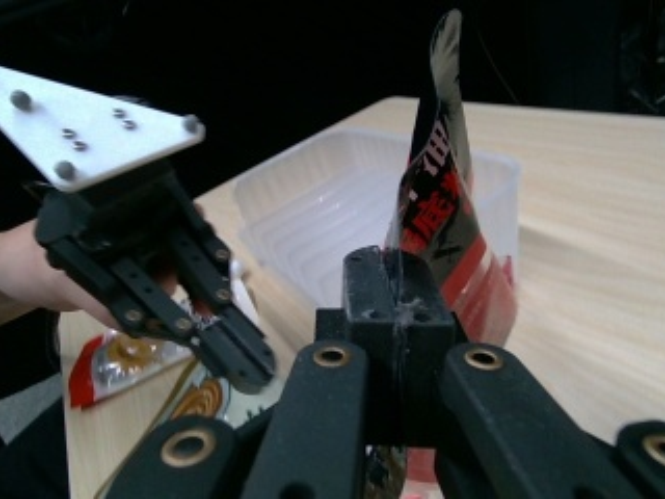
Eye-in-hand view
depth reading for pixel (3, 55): 943 millimetres
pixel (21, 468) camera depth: 403 millimetres
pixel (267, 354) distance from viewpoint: 220 millimetres
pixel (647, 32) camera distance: 1352 millimetres
